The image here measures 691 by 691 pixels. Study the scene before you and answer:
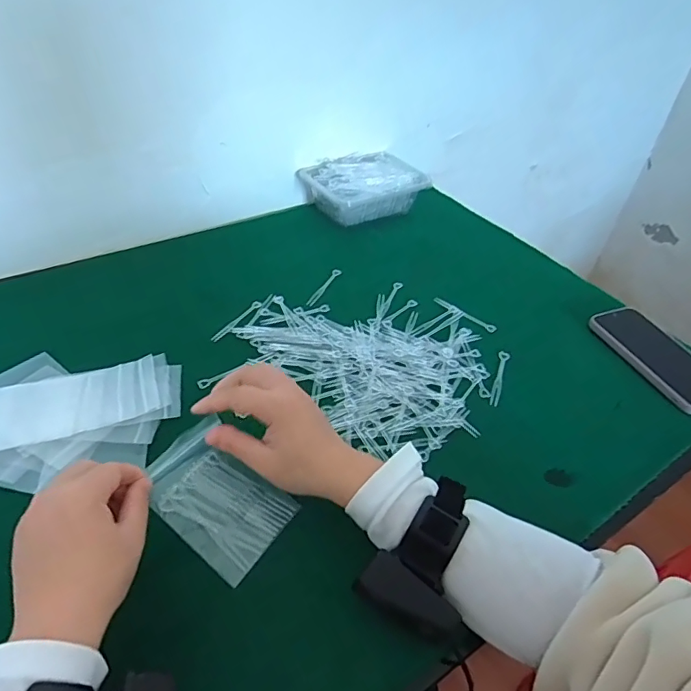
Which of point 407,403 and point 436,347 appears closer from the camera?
point 407,403

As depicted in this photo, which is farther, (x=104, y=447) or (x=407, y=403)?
(x=407, y=403)

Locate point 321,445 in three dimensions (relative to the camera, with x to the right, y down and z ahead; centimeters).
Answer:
(-1.8, 7.6, 38.4)

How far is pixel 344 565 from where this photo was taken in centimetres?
39.9

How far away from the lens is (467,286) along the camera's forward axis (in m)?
0.74

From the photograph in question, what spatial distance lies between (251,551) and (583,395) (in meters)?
0.46

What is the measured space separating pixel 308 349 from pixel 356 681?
0.31 metres

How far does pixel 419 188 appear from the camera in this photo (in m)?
0.78

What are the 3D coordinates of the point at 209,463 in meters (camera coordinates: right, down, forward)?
(-0.111, 0.096, 0.413)

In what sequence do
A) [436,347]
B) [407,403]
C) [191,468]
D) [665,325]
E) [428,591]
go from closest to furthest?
1. [428,591]
2. [191,468]
3. [407,403]
4. [436,347]
5. [665,325]

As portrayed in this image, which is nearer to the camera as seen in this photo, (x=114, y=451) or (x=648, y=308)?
(x=114, y=451)

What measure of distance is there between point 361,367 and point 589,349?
11.54 inches

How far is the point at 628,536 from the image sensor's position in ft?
3.84

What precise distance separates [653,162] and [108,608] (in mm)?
1602

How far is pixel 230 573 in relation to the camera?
379mm

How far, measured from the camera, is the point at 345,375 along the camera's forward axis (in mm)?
534

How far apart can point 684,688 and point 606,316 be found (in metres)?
0.45

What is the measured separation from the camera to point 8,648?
0.27m

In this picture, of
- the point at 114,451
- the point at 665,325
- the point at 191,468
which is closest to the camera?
the point at 191,468

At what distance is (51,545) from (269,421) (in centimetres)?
15.3

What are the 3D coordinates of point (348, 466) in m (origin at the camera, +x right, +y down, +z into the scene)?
(0.002, 0.093, 0.388)

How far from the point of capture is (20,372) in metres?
0.50

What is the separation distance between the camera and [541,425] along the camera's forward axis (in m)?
0.70
